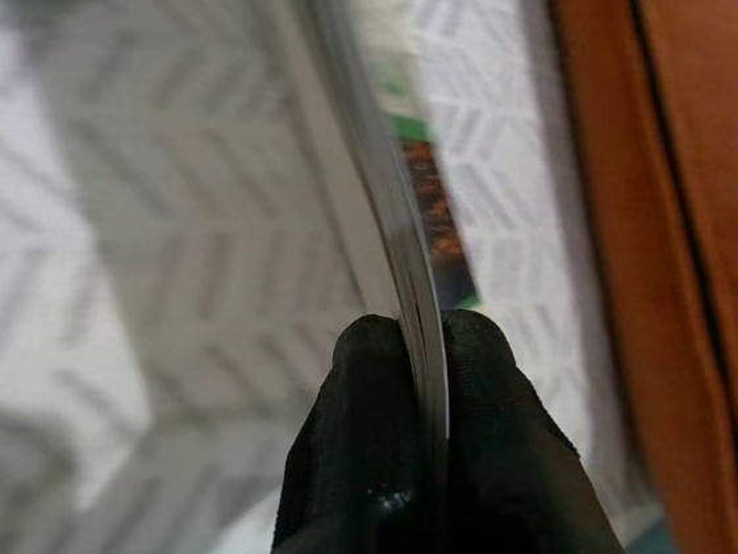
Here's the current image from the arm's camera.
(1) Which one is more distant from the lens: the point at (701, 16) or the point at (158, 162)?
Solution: the point at (701, 16)
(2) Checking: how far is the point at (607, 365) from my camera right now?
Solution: 0.314 m
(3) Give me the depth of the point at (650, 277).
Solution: 0.274 m
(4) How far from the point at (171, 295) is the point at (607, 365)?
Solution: 0.256 m
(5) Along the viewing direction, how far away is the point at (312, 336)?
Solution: 0.198 m
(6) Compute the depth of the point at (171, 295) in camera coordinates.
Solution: 0.169 m
